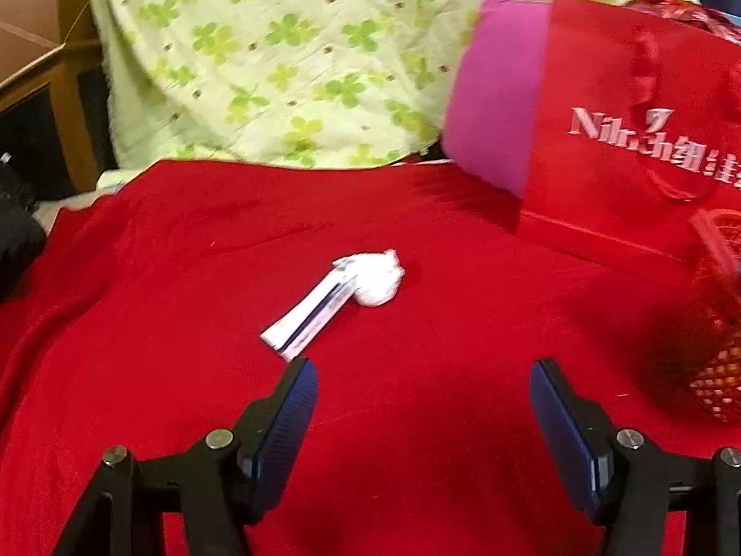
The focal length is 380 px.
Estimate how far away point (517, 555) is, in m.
0.20
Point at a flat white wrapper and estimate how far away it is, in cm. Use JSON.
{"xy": [308, 314], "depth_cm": 36.3}
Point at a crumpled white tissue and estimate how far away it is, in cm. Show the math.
Position in the image: (377, 277)
Opposite edges: (362, 253), (387, 302)
Size in pixels = sqrt((387 - 362)^2 + (302 - 253)^2) = 55 px
Physical size: about 5.9 cm
Depth = focal length * physical size / size in pixels = 380 * 5.9 / 55 = 40.8 cm
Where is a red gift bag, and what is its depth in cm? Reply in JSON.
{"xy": [658, 137], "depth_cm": 36.6}
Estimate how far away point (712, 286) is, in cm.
25.8
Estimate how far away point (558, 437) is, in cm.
8.7
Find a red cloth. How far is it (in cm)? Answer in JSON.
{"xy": [175, 398], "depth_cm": 30.0}
